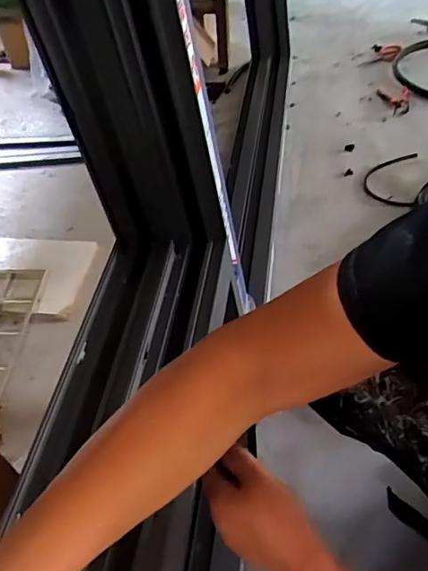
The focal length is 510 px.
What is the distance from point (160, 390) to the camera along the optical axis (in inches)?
12.98

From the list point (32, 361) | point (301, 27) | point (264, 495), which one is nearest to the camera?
point (264, 495)

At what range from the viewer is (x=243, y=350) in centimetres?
32.1

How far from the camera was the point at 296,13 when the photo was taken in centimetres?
220.1

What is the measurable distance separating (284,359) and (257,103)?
1481 mm

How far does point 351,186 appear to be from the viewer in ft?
4.430

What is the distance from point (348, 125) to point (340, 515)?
1183 millimetres

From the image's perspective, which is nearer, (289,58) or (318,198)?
(318,198)

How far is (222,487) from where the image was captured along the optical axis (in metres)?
0.400

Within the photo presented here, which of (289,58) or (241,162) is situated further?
(289,58)

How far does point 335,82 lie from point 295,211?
75.1cm

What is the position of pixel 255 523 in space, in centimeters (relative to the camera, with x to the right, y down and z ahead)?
(3.1, 17.7, 36.5)

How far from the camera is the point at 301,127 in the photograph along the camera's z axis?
5.131ft

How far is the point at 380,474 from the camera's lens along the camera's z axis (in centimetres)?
78.5

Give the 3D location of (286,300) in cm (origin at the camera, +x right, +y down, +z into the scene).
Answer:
(4.9, 1.0, 34.3)

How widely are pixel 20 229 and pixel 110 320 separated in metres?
0.880

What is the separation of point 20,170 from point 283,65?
0.982 meters

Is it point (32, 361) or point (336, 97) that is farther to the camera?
point (336, 97)

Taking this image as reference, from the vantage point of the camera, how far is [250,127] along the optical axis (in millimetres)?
1554

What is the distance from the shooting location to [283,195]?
4.343 ft

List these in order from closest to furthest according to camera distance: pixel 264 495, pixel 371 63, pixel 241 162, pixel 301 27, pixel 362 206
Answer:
pixel 264 495, pixel 362 206, pixel 241 162, pixel 371 63, pixel 301 27

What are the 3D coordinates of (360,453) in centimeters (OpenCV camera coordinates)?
(23.5, 27.0, 79.9)

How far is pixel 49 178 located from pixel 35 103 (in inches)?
20.80
